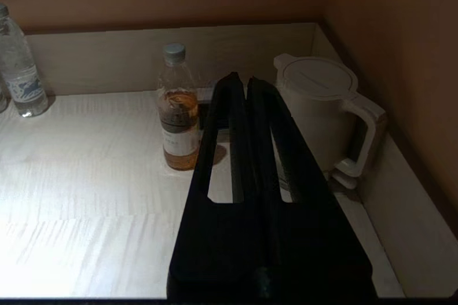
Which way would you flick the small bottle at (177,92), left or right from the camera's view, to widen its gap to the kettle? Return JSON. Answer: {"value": "left"}
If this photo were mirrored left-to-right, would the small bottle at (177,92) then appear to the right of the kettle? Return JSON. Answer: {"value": "yes"}
